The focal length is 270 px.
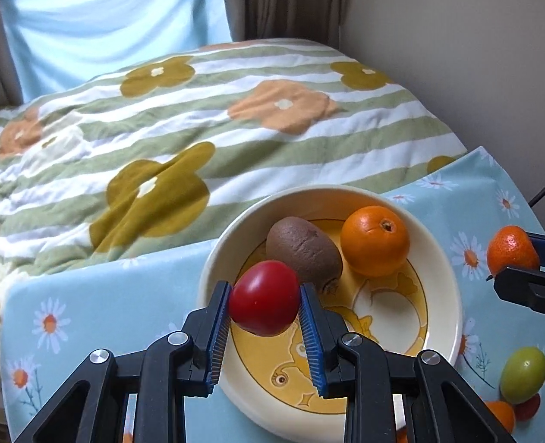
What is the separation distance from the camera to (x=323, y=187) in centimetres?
22.0

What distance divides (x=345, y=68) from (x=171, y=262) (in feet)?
3.01

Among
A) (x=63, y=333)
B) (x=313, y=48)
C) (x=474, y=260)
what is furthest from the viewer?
(x=313, y=48)

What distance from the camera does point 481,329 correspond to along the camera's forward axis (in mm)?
182

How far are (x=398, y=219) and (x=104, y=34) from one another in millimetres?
1384

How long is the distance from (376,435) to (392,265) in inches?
6.23

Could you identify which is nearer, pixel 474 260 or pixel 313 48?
pixel 474 260

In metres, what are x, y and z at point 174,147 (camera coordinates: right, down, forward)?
(-0.223, -0.169, 0.560)

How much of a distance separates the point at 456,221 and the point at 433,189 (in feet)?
0.18

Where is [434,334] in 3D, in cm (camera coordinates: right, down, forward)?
(12.9, 9.0, 16.9)

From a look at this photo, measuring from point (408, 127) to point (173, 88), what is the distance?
67.7cm

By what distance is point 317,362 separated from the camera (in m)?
0.07

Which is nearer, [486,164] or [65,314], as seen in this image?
[65,314]

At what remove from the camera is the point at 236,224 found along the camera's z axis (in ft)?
0.64

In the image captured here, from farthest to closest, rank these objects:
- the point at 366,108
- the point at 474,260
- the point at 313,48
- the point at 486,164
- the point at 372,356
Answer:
the point at 313,48
the point at 366,108
the point at 486,164
the point at 474,260
the point at 372,356

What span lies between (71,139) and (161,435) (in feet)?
2.62

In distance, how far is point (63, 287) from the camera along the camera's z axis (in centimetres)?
18.9

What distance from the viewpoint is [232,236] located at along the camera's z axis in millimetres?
194

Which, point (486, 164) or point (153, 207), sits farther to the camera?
point (153, 207)

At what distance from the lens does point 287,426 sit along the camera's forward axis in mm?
122

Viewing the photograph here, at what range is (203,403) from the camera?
0.15 meters

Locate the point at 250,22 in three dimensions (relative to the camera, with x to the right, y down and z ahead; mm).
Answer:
(-98, -958, 1017)

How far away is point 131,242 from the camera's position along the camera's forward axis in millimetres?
412
